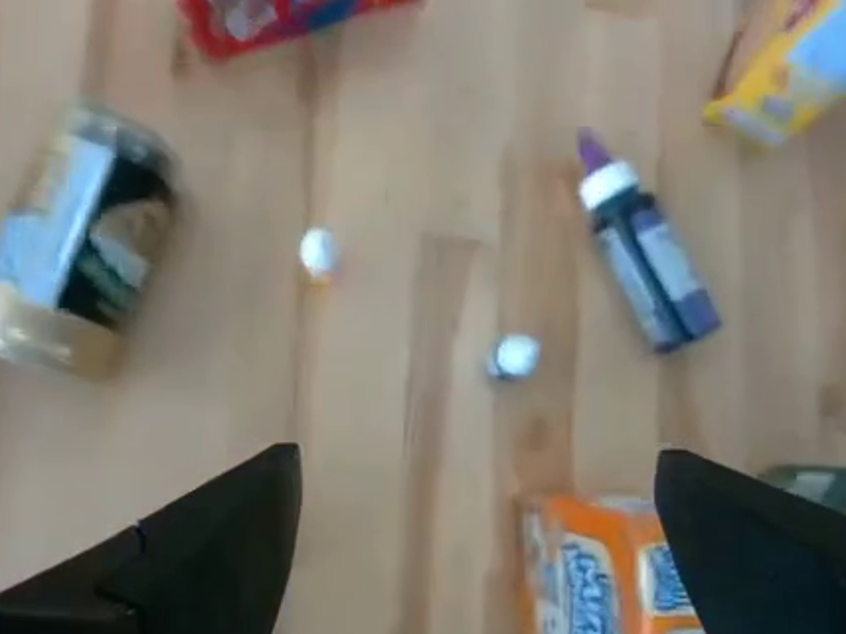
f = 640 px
1. Check whether the end effector's approach axis comes within 0.048 m of the purple bottle at (643, 257). True or false?
false
2. I'd like the distance from the camera to the orange box at (615, 605). In meters, please. Leave out the unit.
0.212
3. Which way to the orange box at (615, 605) from the tool tip, left or right?
right
4. I need the approach-axis distance from the fingertips to the purple bottle at (643, 257). In meters, please. Leave out the unit.
0.207
